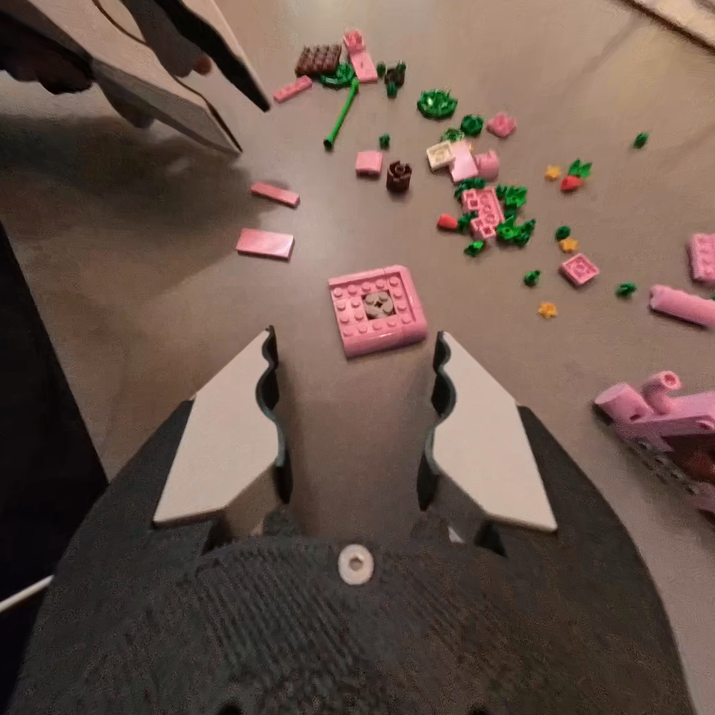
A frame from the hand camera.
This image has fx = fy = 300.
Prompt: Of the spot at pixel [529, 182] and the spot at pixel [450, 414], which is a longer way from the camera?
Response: spot at pixel [529, 182]

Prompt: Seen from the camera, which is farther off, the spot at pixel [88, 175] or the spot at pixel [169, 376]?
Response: spot at pixel [88, 175]

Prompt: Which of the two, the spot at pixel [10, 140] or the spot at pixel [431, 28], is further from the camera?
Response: spot at pixel [431, 28]

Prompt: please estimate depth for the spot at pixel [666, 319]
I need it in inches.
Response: 6.7

